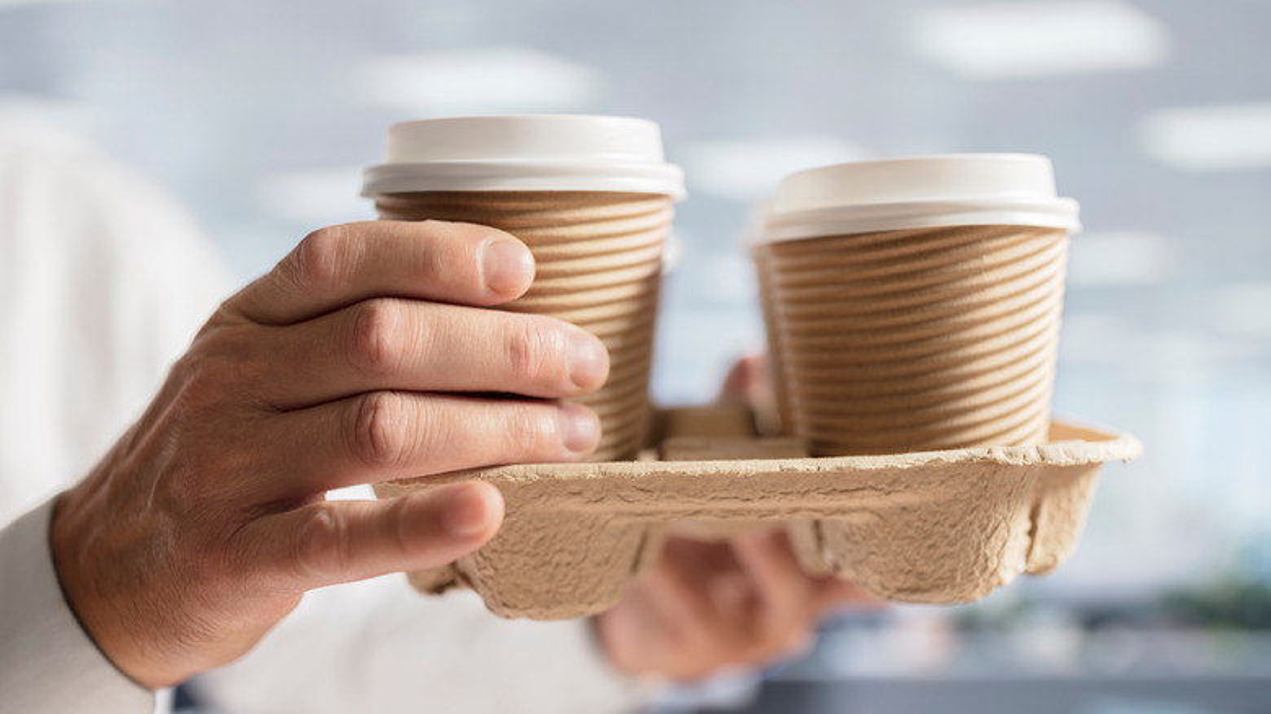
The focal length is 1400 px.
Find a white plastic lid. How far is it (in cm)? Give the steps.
Pixel: (525, 157)
Endpoints: (365, 173), (678, 167)
Size in pixels = √((678 - 365)² + (173 - 167)²) = 313 px
Real size ≈ 8.9 cm
Distance from the camera = focal length × real size / size in pixels = 1400 × 8.9 / 313 = 39.8 cm
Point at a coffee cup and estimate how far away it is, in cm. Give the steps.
Pixel: (562, 224)
Endpoints: (458, 119), (650, 413)
Size in pixels = √((650 - 458)² + (413 - 119)²) = 351 px
Real size ≈ 10.0 cm
Distance from the camera = focal length × real size / size in pixels = 1400 × 10.0 / 351 = 39.9 cm
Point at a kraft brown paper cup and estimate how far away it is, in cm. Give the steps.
Pixel: (580, 279)
Endpoints: (509, 191), (649, 419)
Size in pixels = √((649 - 509)² + (419 - 191)²) = 268 px
Real size ≈ 7.8 cm
Distance from the camera = focal length × real size / size in pixels = 1400 × 7.8 / 268 = 40.7 cm
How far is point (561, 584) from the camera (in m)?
0.43
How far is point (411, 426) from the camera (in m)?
0.37
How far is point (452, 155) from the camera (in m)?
0.40
